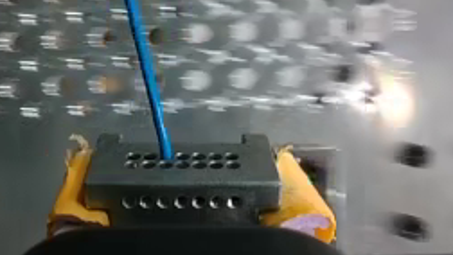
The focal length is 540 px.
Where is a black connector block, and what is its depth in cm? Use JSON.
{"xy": [184, 169], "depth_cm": 12.1}
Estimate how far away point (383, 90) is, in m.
0.223
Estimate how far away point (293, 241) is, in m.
0.084
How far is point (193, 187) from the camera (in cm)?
11.6
